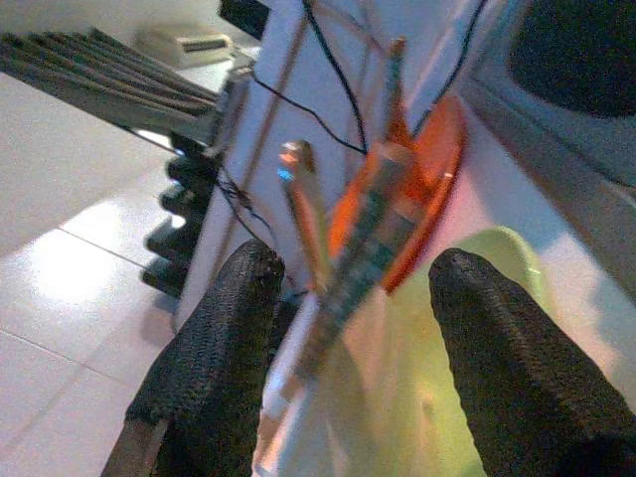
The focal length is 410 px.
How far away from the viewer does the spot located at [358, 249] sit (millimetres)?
86 mm
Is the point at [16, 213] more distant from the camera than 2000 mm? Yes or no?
No
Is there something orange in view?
Yes, behind the sticks.
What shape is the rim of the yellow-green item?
Its rim is rounded and curved.
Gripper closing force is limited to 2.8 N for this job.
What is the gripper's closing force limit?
2.8 N
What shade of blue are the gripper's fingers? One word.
Black
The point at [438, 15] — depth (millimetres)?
460 mm
